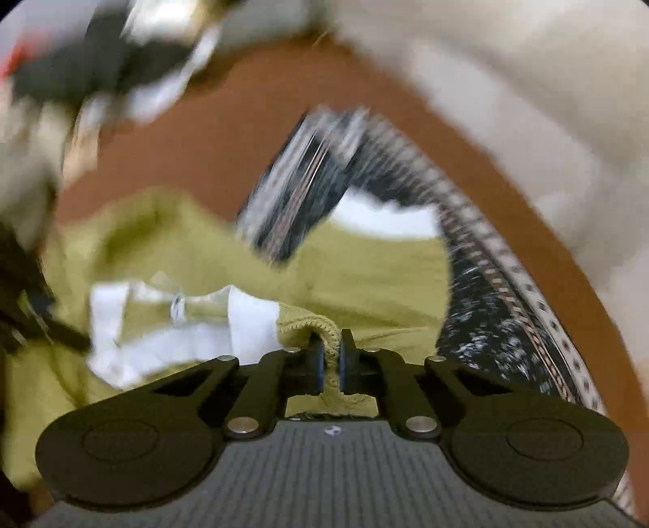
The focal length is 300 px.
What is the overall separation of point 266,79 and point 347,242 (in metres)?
0.435

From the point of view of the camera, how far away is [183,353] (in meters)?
0.179

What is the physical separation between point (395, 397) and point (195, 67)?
2.340 ft

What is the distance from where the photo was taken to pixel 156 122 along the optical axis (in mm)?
416

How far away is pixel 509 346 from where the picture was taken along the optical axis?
0.220 metres

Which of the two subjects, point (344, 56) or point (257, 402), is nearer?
point (257, 402)

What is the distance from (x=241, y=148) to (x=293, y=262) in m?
0.201

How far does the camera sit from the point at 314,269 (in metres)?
0.245

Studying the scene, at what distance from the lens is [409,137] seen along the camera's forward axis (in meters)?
0.382

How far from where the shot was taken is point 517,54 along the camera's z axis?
0.846 feet

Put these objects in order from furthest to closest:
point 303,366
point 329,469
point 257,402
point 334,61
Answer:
point 334,61, point 303,366, point 257,402, point 329,469

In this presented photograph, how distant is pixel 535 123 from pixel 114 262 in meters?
0.497

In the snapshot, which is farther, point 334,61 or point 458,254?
point 334,61

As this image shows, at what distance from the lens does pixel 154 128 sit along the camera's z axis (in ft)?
1.325

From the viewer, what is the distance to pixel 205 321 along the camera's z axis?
18.3 centimetres

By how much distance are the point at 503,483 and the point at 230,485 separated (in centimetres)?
4.6

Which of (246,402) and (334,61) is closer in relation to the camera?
(246,402)

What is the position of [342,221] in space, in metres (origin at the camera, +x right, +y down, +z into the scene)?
(0.008, -0.046, 0.286)

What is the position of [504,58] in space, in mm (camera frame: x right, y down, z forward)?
(228, -281, 283)

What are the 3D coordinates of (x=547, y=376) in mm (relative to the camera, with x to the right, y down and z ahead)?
(185, 92, 203)

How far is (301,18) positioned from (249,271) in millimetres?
786

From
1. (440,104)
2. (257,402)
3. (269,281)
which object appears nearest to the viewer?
(257,402)

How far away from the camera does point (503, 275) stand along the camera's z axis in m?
0.259
